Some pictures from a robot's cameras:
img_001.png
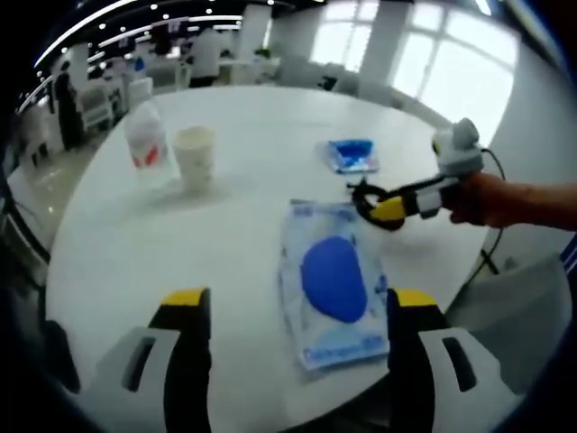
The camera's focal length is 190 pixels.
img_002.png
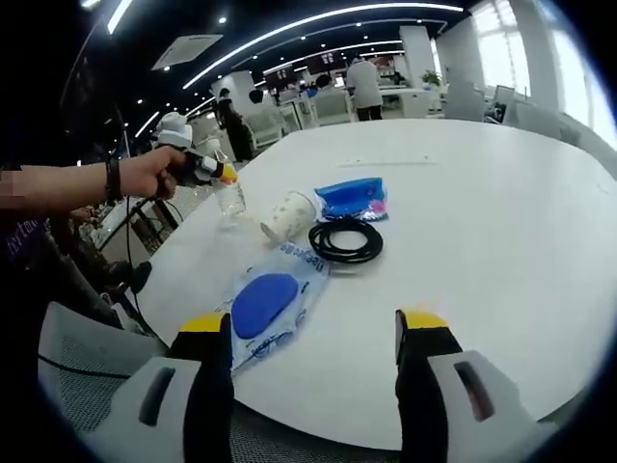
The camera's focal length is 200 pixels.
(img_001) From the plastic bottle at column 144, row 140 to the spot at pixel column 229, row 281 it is 200 millimeters.
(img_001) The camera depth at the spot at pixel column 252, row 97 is 677 millimeters.
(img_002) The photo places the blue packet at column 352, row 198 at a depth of 367 millimeters.
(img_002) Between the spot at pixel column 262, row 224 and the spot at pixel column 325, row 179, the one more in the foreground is the spot at pixel column 262, row 224.
